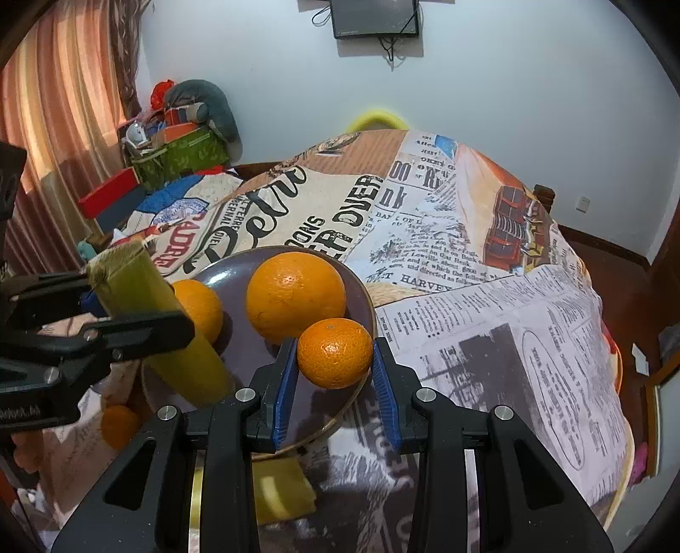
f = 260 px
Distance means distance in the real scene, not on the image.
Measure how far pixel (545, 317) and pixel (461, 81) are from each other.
124.7cm

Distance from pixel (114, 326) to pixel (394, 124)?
138.0cm

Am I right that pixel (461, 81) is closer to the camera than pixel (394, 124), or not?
yep

